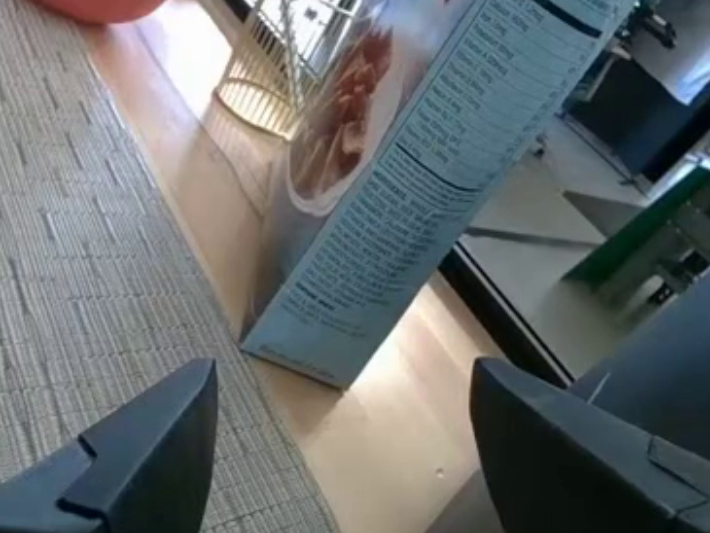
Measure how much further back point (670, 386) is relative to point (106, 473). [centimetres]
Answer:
Around 11.4cm
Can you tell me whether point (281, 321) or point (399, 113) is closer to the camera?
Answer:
Point (399, 113)
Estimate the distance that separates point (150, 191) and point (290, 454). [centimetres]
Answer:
Around 16.6cm
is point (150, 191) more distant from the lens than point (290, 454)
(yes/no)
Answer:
Yes
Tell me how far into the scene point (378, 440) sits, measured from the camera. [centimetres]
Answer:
Around 28.3cm
